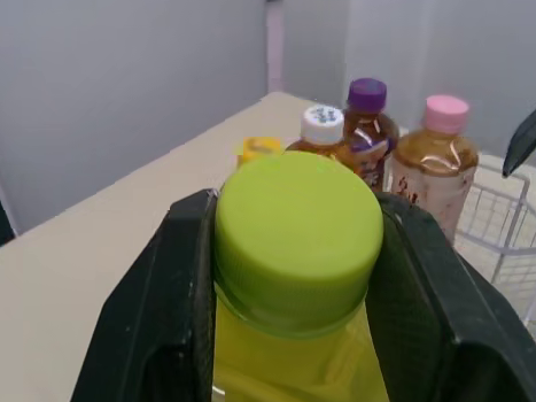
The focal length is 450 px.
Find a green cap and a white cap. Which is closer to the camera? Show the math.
Green cap: pixel (297, 218), depth: about 8.1 cm
White cap: pixel (324, 121), depth: about 32.8 cm
Depths: 8.1 < 32.8
Answer: green cap
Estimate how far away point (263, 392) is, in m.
0.093
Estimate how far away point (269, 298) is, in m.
0.077
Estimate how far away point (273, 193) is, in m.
0.086
